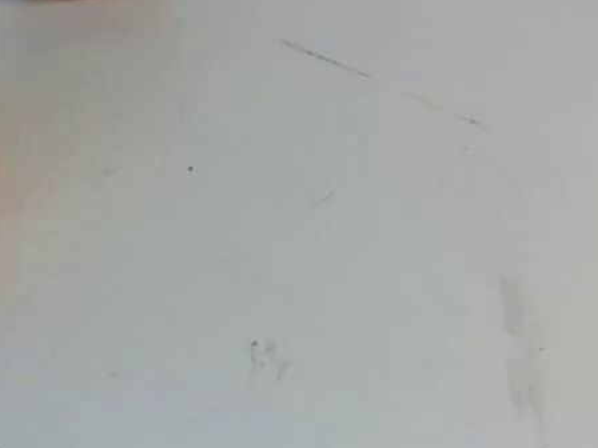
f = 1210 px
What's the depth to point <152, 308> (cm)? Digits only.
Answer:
34.7
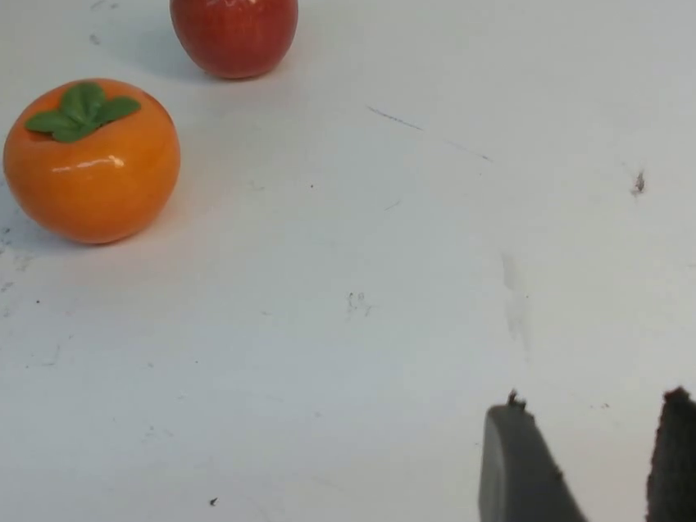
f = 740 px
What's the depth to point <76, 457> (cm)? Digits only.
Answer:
27.5
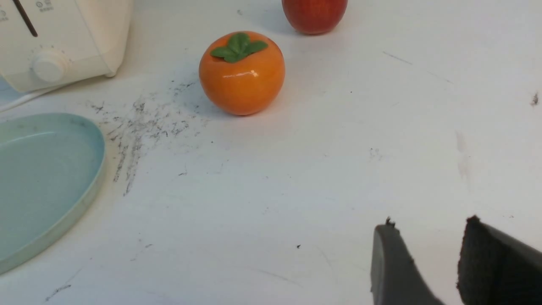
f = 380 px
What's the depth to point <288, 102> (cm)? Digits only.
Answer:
39.6
